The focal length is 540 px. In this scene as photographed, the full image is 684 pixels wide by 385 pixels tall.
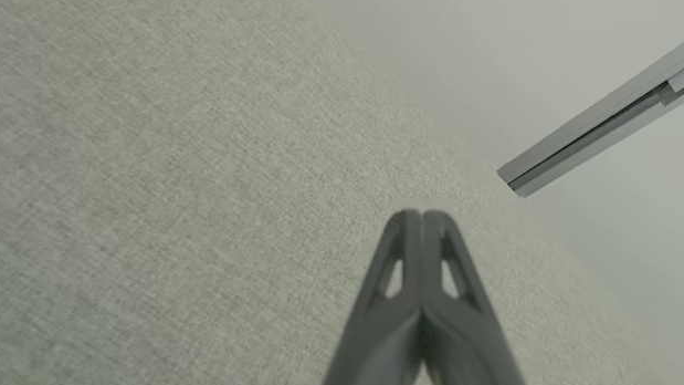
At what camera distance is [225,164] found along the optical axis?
232 mm

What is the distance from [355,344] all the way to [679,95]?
70.5cm

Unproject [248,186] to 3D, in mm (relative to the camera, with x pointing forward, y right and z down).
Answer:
(232, -38, -3)

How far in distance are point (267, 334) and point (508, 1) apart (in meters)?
0.554

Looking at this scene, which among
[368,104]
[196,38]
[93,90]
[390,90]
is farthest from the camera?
[390,90]

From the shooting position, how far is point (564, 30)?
24.34 inches

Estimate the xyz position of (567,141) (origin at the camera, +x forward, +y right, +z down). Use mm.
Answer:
(695, 305, -70)

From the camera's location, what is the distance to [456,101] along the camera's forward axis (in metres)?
0.711

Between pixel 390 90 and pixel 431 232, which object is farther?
pixel 390 90

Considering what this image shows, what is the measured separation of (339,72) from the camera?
0.343 meters

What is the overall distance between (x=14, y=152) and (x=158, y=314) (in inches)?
2.59

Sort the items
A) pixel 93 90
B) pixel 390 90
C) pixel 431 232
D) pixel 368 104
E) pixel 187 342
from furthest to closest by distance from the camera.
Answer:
1. pixel 390 90
2. pixel 368 104
3. pixel 93 90
4. pixel 187 342
5. pixel 431 232

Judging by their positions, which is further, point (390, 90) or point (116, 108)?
point (390, 90)

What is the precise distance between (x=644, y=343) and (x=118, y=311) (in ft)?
1.453

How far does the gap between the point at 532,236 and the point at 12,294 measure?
1.113 feet

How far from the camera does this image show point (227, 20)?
0.291m

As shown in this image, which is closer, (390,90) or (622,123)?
(390,90)

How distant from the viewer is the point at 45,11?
218 millimetres

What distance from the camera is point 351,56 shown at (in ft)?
1.207

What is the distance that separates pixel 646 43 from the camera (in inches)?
23.45

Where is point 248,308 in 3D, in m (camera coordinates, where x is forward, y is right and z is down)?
(0.200, -0.032, 0.041)

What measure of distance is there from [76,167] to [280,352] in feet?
0.298

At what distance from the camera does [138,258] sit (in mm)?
185
